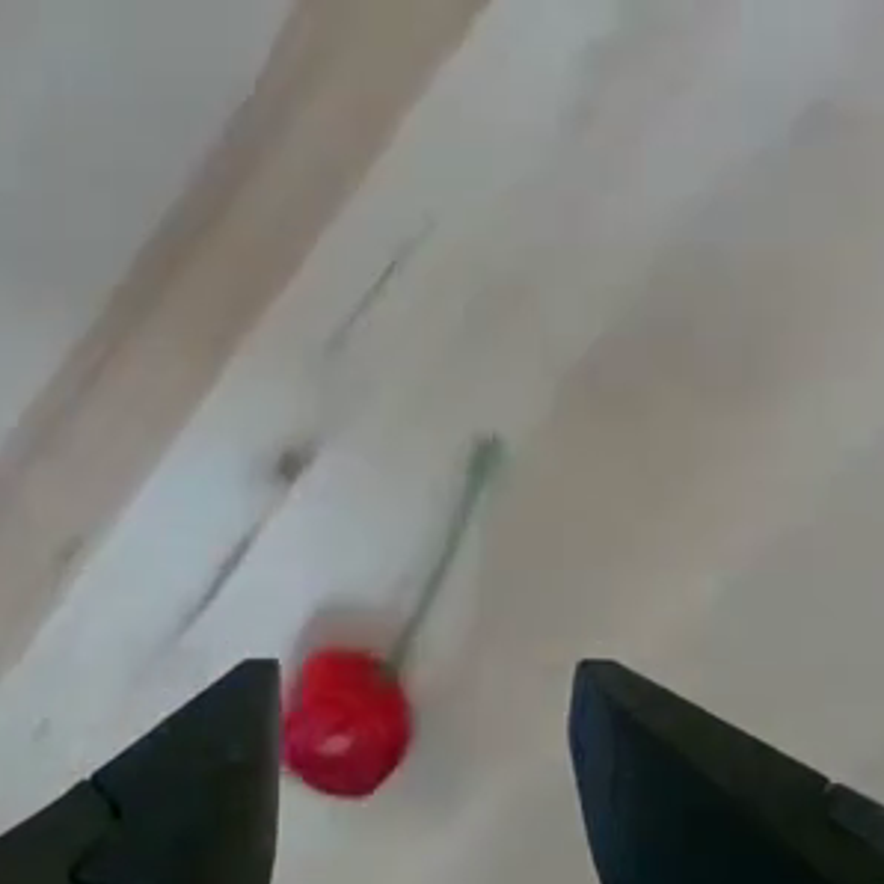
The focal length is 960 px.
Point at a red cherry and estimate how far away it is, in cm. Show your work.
Position in the image: (345, 710)
Edge pixels: (330, 794), (366, 650)
Span in pixels = √((366 − 330)² + (794 − 650)²) = 148 px
Actual span ≈ 2.4 cm
Depth = focal length × actual span / span in pixels = 960 × 2.4 / 148 = 15.6 cm
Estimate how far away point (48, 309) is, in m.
0.147
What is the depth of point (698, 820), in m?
0.076
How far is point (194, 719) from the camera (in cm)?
8.7
